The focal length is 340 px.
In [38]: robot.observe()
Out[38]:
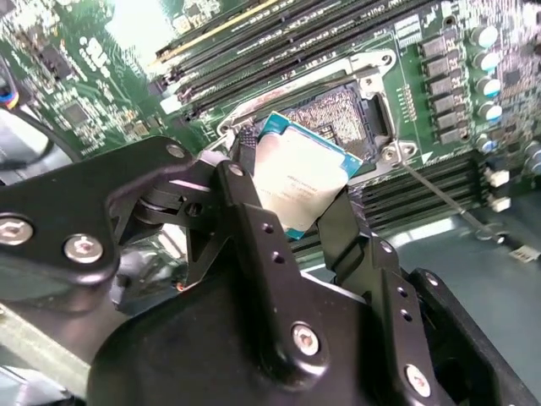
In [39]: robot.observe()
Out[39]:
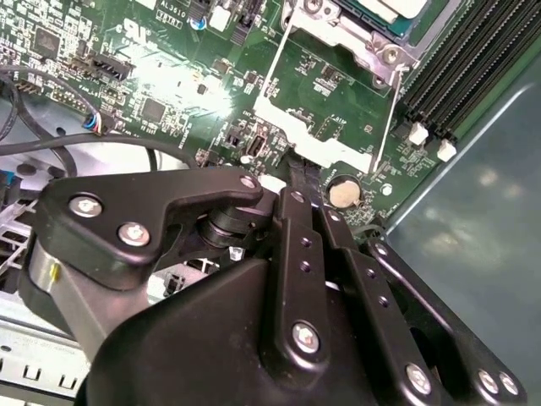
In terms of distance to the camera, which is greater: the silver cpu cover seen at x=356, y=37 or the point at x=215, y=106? the point at x=215, y=106
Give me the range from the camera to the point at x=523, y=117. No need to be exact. approx. 165 mm
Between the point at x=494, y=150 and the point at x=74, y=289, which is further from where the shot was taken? the point at x=494, y=150
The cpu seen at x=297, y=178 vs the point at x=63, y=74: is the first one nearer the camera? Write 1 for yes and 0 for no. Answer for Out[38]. 1
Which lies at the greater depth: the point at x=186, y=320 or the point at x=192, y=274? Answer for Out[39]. the point at x=192, y=274
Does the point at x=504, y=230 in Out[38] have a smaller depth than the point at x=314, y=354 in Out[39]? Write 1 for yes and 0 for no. 0
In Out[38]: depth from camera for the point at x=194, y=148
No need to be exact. approx. 202 mm
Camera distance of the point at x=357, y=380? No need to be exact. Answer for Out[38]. approx. 67 mm
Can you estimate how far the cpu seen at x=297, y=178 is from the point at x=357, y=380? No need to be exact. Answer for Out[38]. approx. 91 mm
